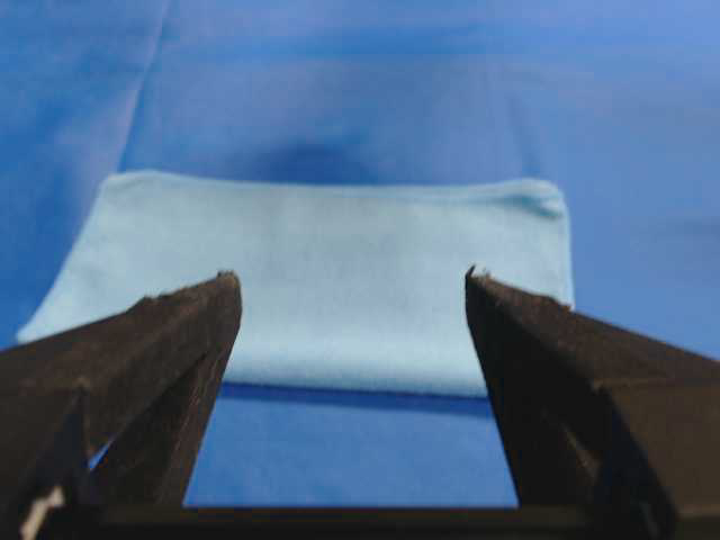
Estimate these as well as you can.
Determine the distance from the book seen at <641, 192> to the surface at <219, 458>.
The camera can't see the book from here.
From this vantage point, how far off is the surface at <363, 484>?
33.5 cm or so.
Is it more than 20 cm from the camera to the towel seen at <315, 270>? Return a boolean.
true
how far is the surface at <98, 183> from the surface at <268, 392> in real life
approx 20.1 cm
